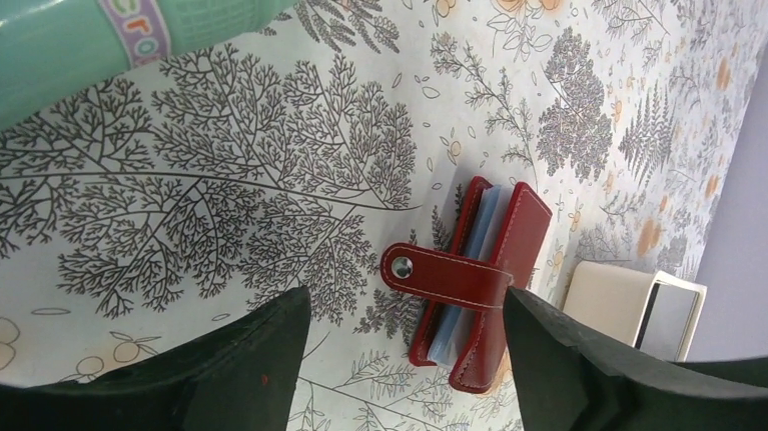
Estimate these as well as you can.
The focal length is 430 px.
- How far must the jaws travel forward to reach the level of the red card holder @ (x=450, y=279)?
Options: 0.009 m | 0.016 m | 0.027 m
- 0.027 m
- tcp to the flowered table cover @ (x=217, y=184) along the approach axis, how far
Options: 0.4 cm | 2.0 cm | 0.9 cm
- 2.0 cm
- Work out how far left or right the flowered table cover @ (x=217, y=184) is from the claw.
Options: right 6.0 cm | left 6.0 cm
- left 6.0 cm
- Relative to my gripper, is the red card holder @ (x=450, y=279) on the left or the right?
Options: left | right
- right
